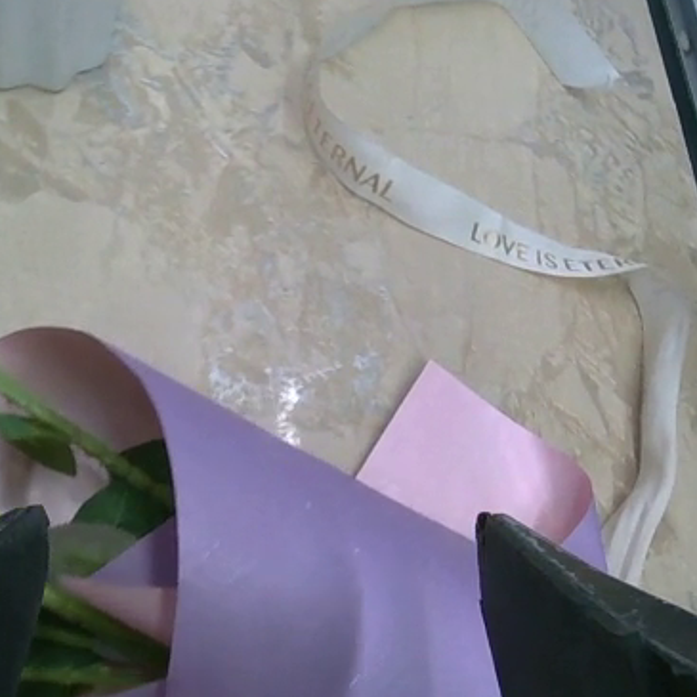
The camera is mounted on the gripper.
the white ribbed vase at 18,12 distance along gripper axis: 20.5 cm
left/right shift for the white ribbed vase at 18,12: 9.3 cm to the left
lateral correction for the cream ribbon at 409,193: right
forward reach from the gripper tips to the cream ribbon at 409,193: 21.9 cm
